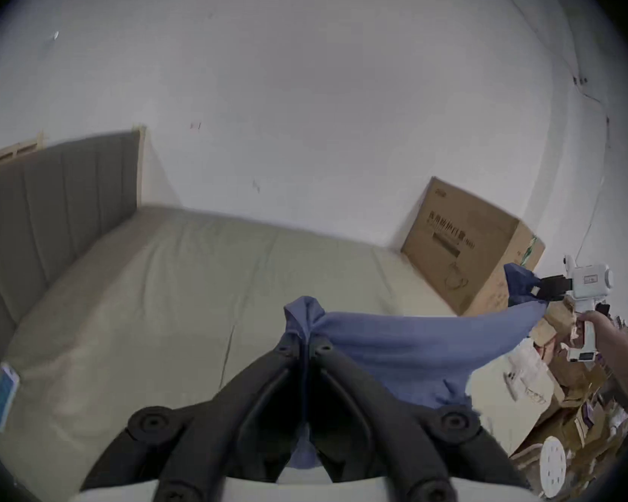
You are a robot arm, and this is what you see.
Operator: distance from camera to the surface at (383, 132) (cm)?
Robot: around 90.6cm
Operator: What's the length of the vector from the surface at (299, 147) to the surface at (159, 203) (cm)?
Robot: around 73.8cm
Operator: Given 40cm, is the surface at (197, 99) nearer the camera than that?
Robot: nope
